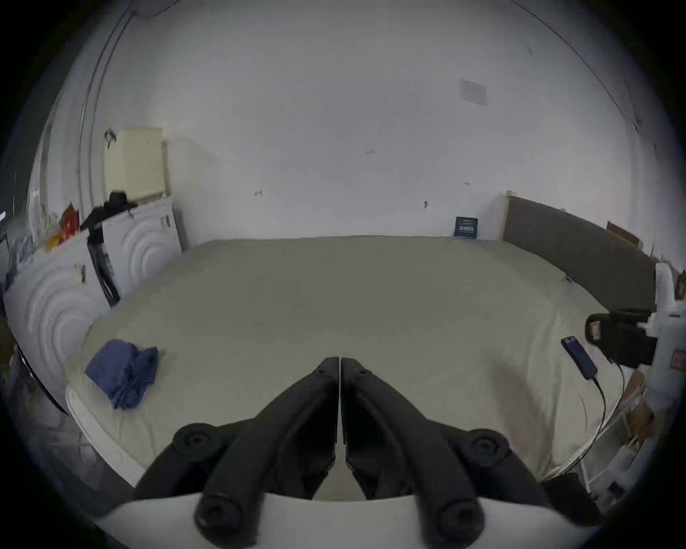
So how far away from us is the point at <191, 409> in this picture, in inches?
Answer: 9 inches.
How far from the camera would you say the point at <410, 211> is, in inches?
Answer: 44 inches.
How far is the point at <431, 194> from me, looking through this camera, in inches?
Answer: 42 inches.
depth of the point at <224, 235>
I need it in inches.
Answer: 46 inches.
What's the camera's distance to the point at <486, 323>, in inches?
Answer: 17 inches.
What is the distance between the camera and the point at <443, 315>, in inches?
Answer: 18 inches.
